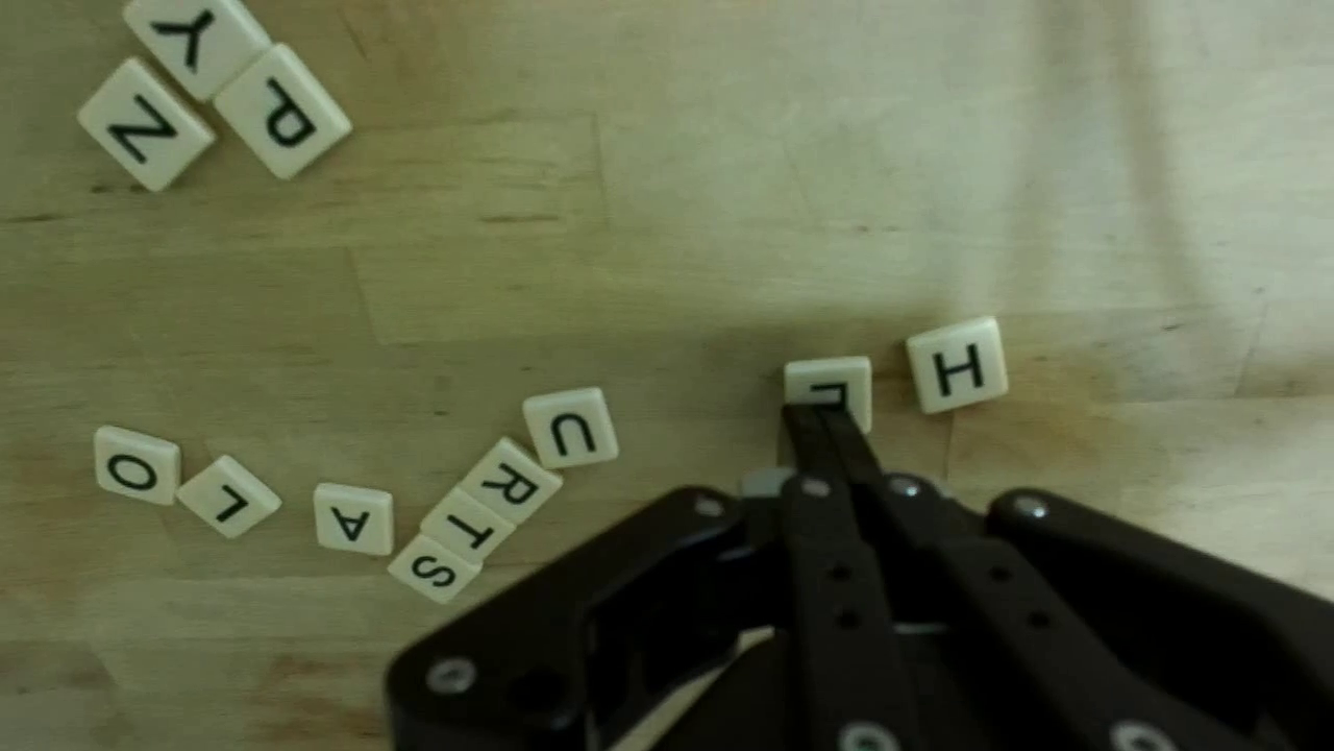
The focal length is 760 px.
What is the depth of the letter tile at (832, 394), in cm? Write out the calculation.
Physical size ≈ 1.9 cm
Edges: (784, 394), (872, 394)
Size in the image = 872 - 784 = 88 px
Depth = focal length * physical size / size in the image = 760 * 1.9 / 88 = 16.4 cm
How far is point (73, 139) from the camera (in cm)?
15.3
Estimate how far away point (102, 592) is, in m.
0.22
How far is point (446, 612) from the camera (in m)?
0.22
